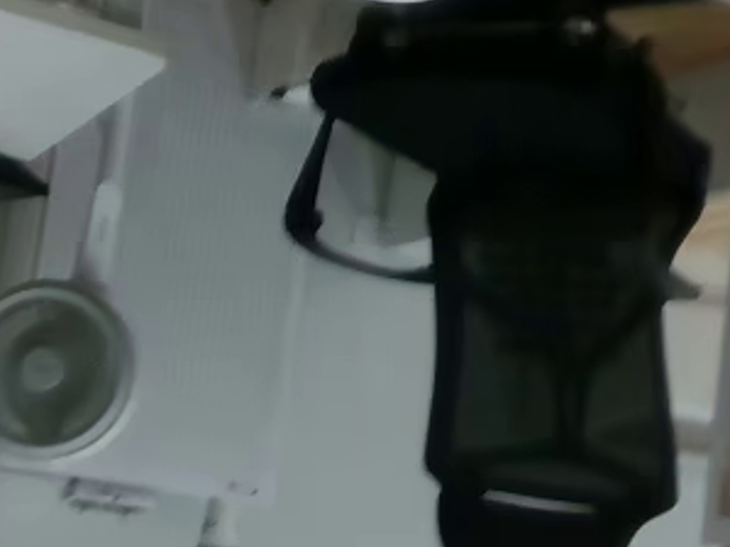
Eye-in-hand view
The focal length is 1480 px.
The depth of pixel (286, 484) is 3.2 m.
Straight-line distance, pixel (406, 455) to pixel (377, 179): 0.7 m.
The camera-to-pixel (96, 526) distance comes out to 3.1 m.
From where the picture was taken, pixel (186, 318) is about 3.0 m away.
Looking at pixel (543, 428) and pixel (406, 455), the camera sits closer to pixel (543, 428).
